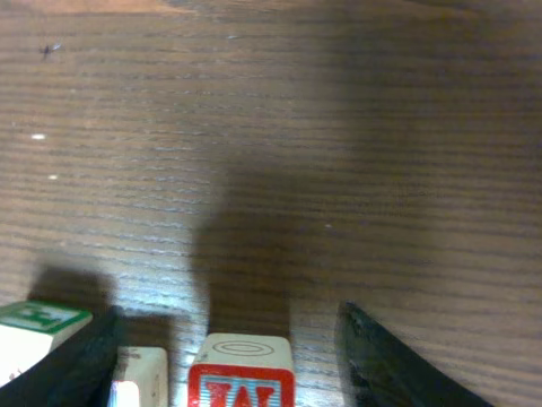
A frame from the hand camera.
How far must the arm move sideways so the gripper is aligned with the red-edged block?
Answer: 0.5 cm right.
How far across, left or right, is the dragonfly-marked cube near (10, 335) from the jaws?
A. 6.5 cm right
B. 6.5 cm left
Answer: B.
How much more must the gripper move forward for its fingers to be level with the dragonfly-marked cube near (10, 335)?
Answer: 1.1 cm.
